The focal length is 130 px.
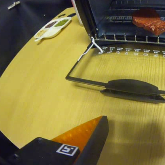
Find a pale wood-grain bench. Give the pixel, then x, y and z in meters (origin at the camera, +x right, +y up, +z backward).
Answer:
(39, 96), at (-0.116, -0.043, -0.324)

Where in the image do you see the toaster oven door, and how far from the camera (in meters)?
[141, 70], 0.239 meters

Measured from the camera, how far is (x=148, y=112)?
190 millimetres

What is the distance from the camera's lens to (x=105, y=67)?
28.4 cm

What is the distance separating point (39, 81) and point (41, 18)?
73.0cm

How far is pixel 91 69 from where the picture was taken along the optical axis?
0.30 m

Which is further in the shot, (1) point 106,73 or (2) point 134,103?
(1) point 106,73

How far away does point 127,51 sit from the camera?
283 mm

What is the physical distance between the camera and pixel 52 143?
9.4cm

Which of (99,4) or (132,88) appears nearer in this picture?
(132,88)

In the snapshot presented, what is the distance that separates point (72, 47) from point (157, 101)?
29.9 cm

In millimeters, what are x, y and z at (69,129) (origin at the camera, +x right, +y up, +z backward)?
(-33, -102, -238)

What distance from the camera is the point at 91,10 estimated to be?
238 millimetres

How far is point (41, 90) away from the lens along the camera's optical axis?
1.089 ft

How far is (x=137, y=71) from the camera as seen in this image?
0.24 m

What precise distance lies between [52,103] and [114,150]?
0.566 feet

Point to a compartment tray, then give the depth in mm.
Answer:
[53,28], 509 mm

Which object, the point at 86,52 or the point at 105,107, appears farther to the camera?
the point at 86,52

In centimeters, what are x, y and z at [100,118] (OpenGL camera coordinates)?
(1.8, -4.9, -14.9)

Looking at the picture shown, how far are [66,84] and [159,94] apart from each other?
20.2cm
